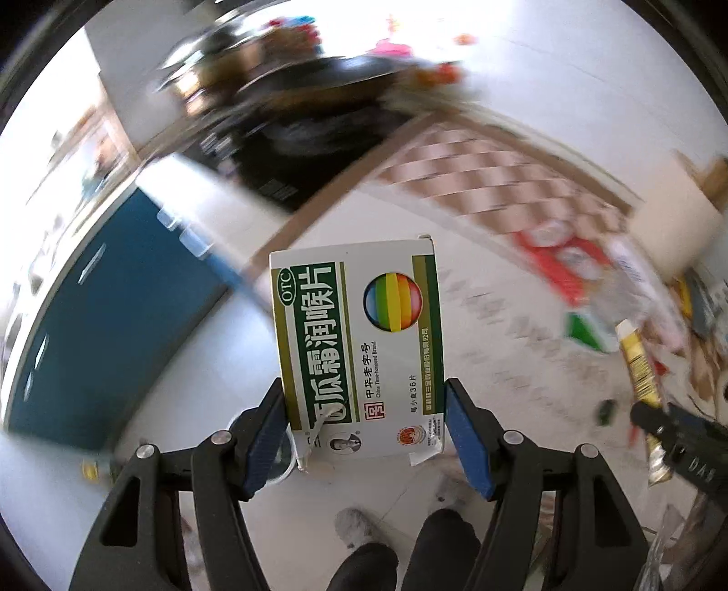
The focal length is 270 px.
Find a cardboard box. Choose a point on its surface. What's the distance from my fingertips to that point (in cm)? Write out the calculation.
Where the fingertips would meet: at (363, 377), depth ≈ 13.1 cm
Cardboard box: at (355, 310), depth ≈ 10.3 cm
Ahead = object depth - fingertip depth = 10.3 - 13.1 = -2.8 cm
Right of the fingertips ≈ -0.3 cm
Down from the fingertips ≈ -3.3 cm
Straight-line distance = √(ahead² + right² + down²) = √((-2.8)² + (-0.3)² + (-3.3)²) = 4.3 cm
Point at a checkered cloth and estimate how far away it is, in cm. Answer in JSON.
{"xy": [481, 179], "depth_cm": 40.7}
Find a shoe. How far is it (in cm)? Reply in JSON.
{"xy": [453, 493], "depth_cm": 80.6}
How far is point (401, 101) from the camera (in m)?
0.559
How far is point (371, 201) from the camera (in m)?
0.398
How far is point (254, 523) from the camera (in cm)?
79.7
